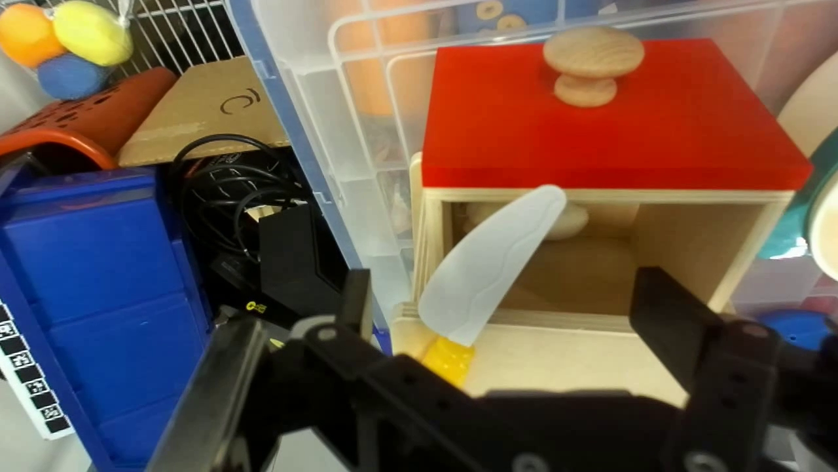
1. How broad is the white blade?
A. 1.1 centimetres
B. 4.5 centimetres
C. 9.2 centimetres
D. 2.2 centimetres
D
2. Compare the depth of the blue bin and the white blade; which is closer to the camera?
A. the white blade
B. the blue bin
A
3. Please tell me the depth of the red-fronted drawer as seen from the camera.
A. 15.6 centimetres
B. 10.4 centimetres
A
